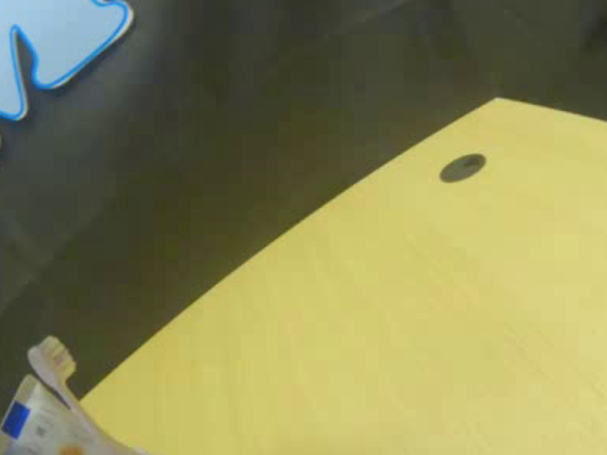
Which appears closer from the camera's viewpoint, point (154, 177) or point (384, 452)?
point (384, 452)

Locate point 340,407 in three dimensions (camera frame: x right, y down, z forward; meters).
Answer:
(0.021, 0.131, 0.318)

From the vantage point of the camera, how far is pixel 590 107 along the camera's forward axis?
620 millimetres

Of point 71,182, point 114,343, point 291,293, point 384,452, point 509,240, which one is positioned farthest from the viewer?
point 114,343

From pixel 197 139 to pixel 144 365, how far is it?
12.13 inches

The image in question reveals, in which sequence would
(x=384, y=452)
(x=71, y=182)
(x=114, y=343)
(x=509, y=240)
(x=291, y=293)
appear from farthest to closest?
(x=114, y=343) > (x=71, y=182) > (x=291, y=293) > (x=509, y=240) > (x=384, y=452)

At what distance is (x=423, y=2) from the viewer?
0.581m

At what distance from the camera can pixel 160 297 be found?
0.677 metres

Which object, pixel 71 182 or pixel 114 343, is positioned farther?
pixel 114 343

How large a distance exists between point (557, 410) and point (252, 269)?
1.502 feet

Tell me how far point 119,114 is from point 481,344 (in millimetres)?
490

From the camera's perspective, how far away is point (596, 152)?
0.421m

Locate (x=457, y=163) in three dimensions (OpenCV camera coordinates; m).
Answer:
(0.165, -0.085, 0.553)

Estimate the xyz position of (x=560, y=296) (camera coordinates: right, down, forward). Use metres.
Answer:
(0.159, 0.044, 0.289)

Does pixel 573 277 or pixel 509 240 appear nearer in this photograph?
pixel 573 277

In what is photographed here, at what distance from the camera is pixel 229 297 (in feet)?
1.978

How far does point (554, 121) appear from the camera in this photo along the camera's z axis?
0.534 meters

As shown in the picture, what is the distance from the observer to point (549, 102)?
0.632 metres

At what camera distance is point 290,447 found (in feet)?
1.019

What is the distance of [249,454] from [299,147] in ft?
1.381

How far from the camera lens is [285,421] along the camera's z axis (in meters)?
0.339

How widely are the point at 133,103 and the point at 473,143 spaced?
1.319 feet

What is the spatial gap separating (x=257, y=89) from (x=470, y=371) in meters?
0.450
